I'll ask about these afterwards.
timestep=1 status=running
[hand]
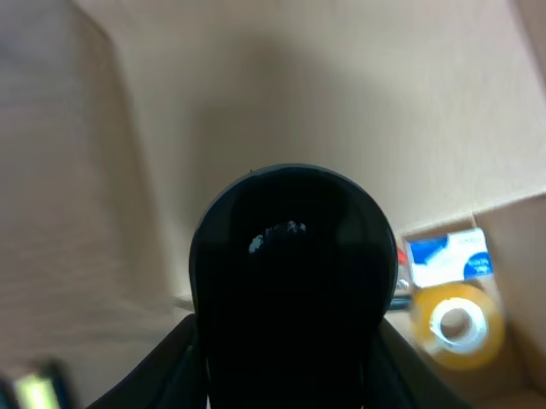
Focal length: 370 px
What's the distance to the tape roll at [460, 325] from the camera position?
9.6 inches

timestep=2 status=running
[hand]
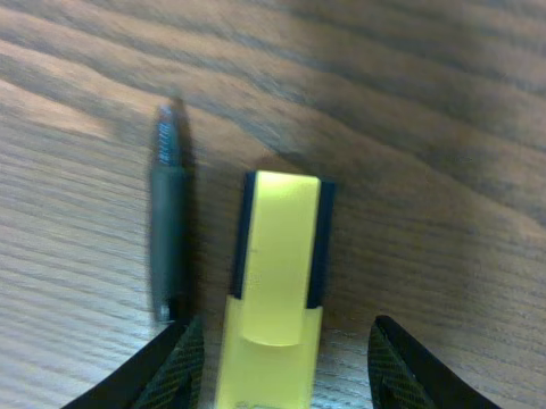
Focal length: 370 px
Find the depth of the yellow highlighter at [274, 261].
3.5 inches

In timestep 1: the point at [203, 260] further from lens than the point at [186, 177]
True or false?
false

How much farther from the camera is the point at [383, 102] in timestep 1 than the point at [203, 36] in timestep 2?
6.4 inches

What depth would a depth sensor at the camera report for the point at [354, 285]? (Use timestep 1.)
3.3 inches

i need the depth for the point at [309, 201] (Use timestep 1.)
3.3 inches

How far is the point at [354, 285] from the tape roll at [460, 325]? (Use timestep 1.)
8.0 inches

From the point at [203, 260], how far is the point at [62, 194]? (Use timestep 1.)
9.5 inches

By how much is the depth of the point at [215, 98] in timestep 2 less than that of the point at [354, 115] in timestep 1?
6.5 inches

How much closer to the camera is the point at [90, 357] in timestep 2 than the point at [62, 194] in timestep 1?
6.7 inches

